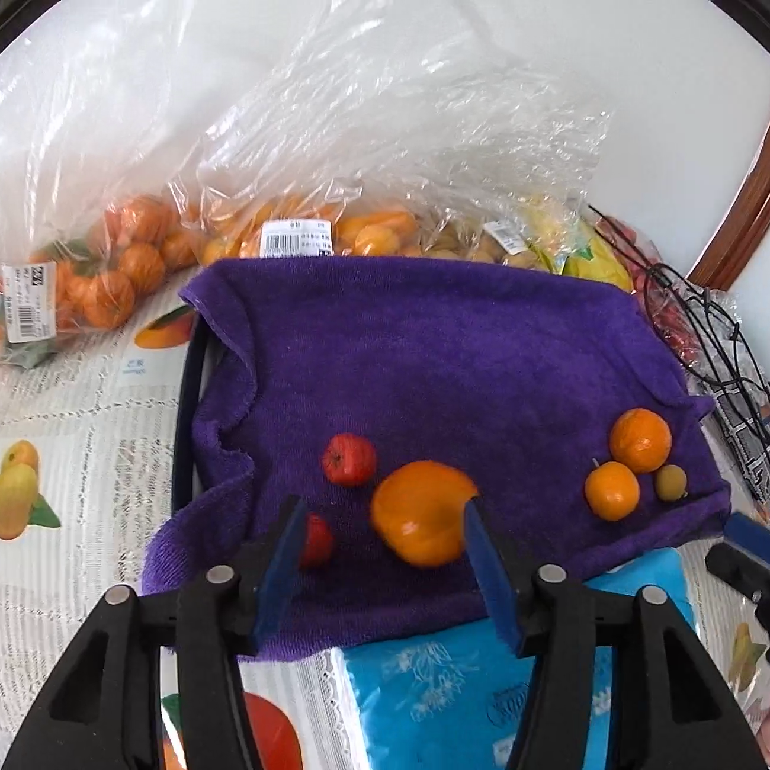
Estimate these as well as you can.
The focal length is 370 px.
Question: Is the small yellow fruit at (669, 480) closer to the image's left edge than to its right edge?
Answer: no

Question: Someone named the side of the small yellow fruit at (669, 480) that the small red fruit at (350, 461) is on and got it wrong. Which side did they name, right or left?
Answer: right

